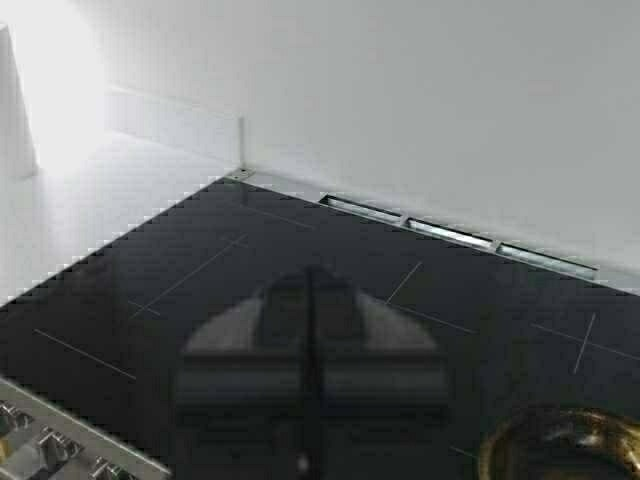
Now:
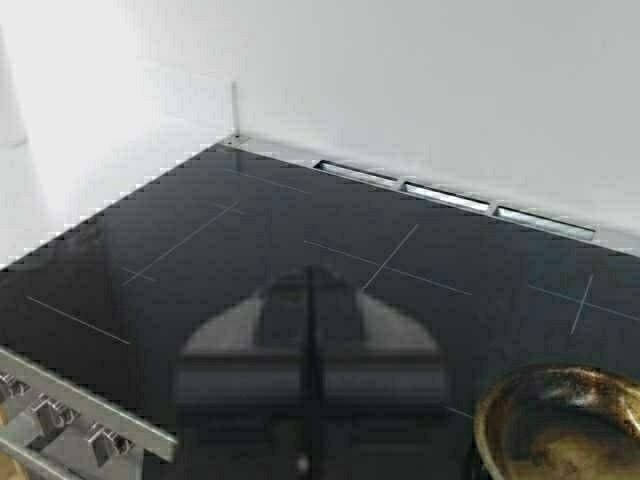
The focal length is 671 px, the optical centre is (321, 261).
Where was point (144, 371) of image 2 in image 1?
[149, 405]
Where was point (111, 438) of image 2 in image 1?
[115, 473]
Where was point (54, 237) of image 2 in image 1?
[62, 269]
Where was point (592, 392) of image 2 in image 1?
[594, 433]
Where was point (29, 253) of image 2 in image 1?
[37, 285]
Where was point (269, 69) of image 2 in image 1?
[277, 105]
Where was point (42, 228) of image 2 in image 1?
[50, 260]
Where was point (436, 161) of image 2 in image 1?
[440, 198]
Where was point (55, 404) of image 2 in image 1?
[59, 437]
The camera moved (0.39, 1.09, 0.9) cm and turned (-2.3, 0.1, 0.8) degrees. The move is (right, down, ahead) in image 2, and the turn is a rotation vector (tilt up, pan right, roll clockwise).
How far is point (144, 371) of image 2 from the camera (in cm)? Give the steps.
Match in image 1: (149, 405)
Lens distortion: small
Corrected for the turn = (149, 405) rotated by (2.3, -0.1, -0.8) degrees = (151, 379)
Shift in y = 379 - 371 = 8 px, too small to triangulate
Estimated depth: about 65.6 cm
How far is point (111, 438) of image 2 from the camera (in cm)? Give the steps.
Match in image 1: (115, 473)
Lens distortion: small
Corrected for the turn = (115, 473) rotated by (2.3, -0.1, -0.8) degrees = (119, 447)
Shift in y = 447 - 438 = 9 px, too small to triangulate
Estimated depth: about 67.5 cm
